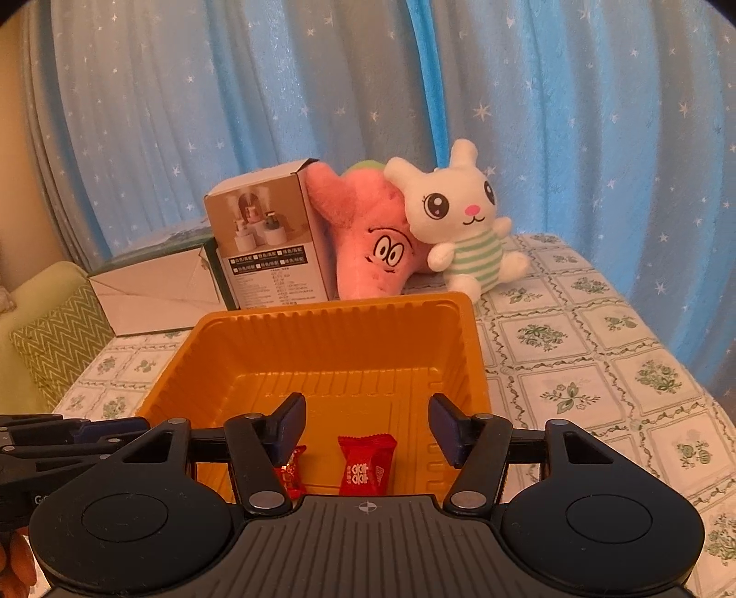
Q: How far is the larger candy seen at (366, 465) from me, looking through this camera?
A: It's about 21.3 centimeters away.
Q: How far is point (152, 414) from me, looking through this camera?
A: It's about 24.3 centimeters away.
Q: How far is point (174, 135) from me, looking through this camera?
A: It's about 66.3 centimeters away.
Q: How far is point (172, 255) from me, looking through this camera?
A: It's about 41.1 centimeters away.
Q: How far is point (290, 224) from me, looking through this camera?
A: It's about 40.1 centimeters away.
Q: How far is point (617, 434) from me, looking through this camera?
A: It's about 21.1 centimeters away.
